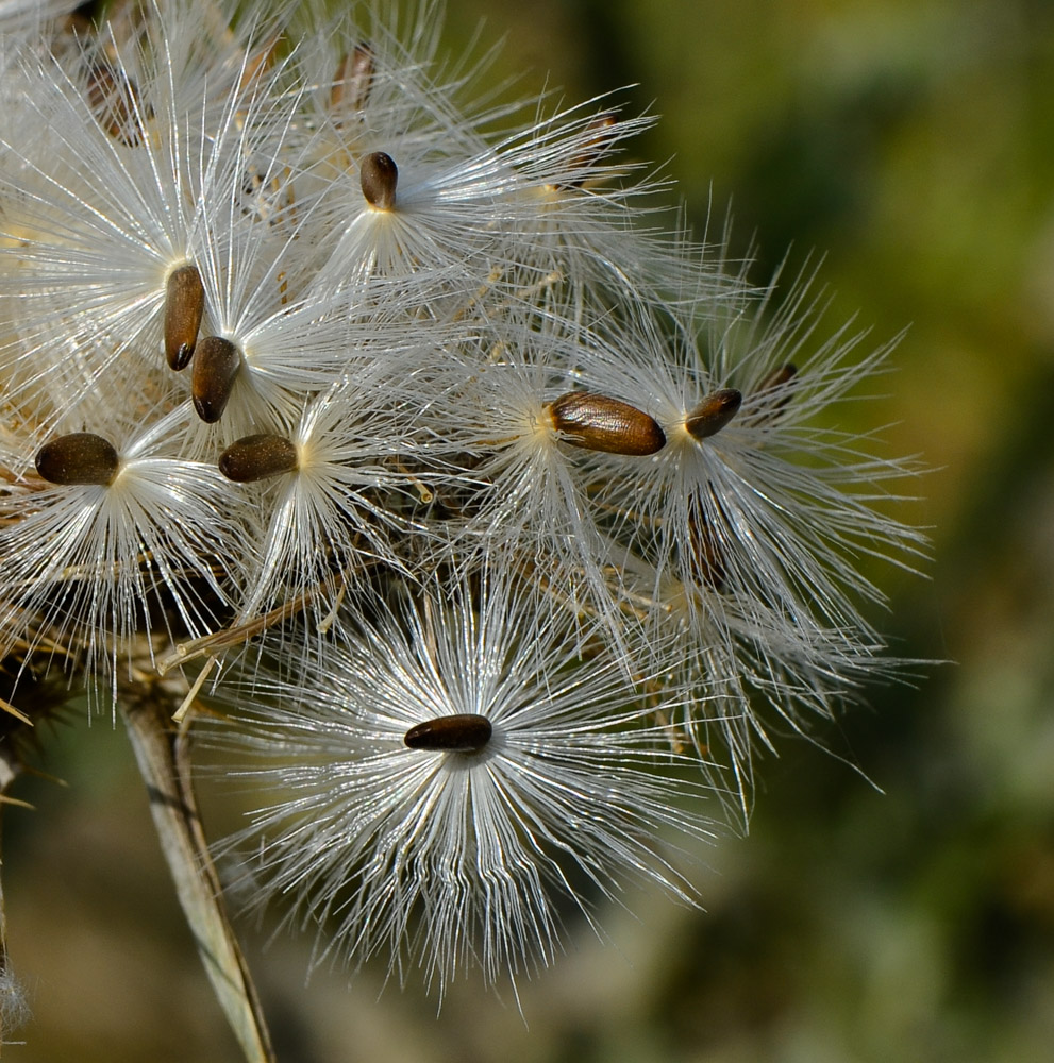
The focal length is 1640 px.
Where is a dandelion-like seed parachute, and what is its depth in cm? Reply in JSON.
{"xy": [455, 783], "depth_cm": 10.0}
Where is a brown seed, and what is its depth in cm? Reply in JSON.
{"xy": [605, 424], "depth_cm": 9.3}
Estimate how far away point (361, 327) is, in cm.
9.6
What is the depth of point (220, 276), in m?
0.096
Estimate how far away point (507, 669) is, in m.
0.103
